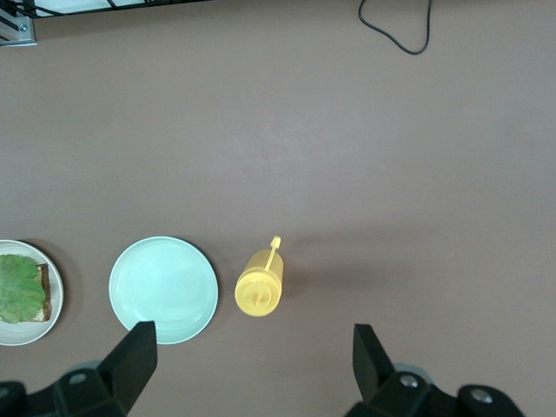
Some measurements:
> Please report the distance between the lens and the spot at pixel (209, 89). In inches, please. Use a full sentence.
The spot at pixel (209, 89) lies at roughly 23.4 inches from the camera.
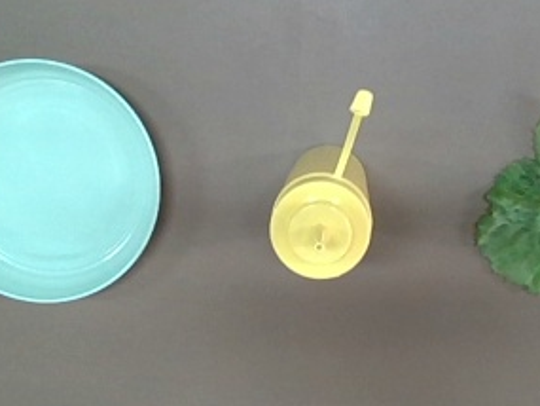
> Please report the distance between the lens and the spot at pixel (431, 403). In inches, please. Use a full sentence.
The spot at pixel (431, 403) lies at roughly 24.8 inches from the camera.
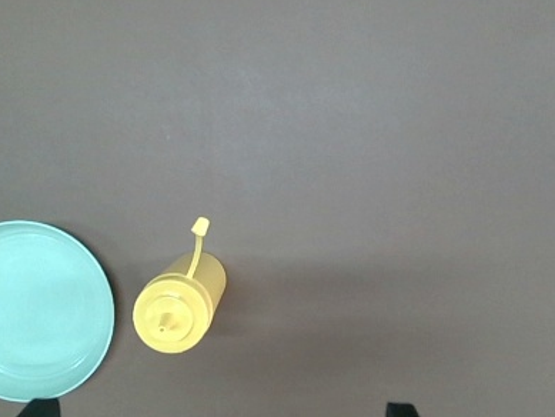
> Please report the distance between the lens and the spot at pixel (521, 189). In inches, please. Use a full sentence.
The spot at pixel (521, 189) lies at roughly 23.7 inches from the camera.
